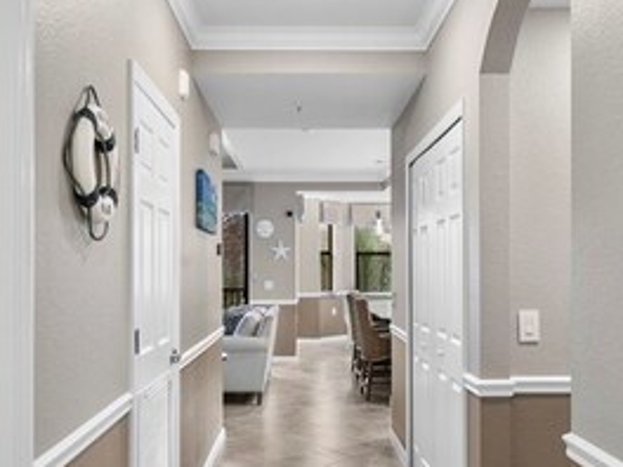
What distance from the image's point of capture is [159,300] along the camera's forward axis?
2.82 meters

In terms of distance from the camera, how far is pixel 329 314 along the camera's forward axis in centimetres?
1167

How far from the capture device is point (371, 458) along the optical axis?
4.65 meters

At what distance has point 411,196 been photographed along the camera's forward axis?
13.9 ft

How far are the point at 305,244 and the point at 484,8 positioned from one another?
844 cm

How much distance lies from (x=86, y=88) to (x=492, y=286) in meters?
1.72

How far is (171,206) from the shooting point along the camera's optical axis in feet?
10.2

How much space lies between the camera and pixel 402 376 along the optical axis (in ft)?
15.1

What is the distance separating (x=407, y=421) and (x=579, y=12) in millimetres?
3176

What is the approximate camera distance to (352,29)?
12.3ft

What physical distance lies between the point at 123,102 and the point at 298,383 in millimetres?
5964

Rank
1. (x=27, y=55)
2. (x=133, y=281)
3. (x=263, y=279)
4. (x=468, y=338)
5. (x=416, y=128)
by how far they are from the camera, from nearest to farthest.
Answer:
(x=27, y=55)
(x=133, y=281)
(x=468, y=338)
(x=416, y=128)
(x=263, y=279)

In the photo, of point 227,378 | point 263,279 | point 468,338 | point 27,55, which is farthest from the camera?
point 263,279

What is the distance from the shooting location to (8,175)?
4.40 ft

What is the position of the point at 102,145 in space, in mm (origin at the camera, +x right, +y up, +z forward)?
(-596, 248, 1866)

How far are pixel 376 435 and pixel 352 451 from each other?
0.58 meters

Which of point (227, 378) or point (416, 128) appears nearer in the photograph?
point (416, 128)

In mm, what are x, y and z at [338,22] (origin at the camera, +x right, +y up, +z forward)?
(147, 1150, 3640)

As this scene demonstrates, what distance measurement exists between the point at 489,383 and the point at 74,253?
1.73m

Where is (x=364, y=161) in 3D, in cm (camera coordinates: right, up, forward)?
(70, 94, 877)

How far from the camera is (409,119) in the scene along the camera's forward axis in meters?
4.42

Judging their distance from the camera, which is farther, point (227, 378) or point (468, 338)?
point (227, 378)

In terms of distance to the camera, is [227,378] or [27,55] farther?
[227,378]
